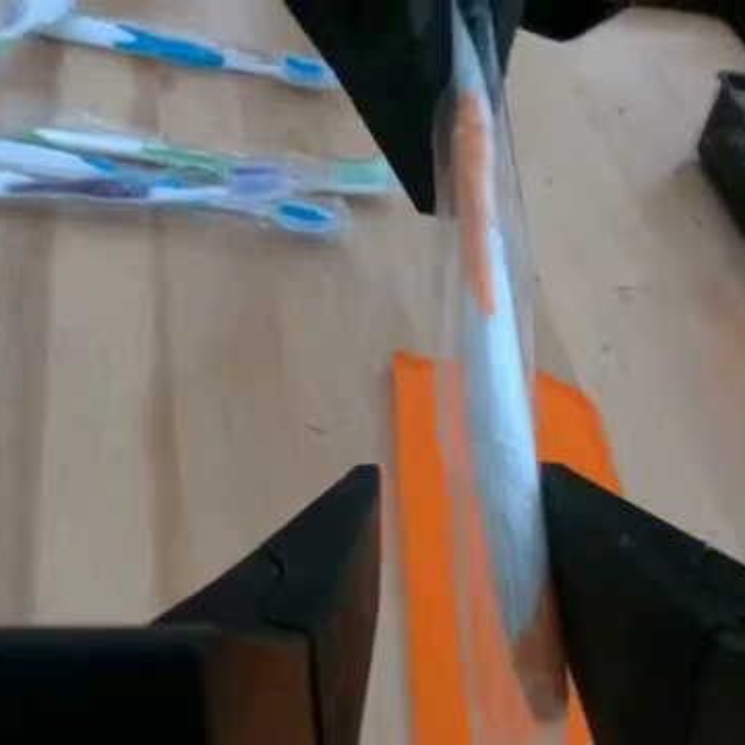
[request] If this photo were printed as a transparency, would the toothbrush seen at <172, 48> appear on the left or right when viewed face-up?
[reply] Left.
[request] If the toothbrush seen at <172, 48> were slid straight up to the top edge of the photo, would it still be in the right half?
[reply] No.
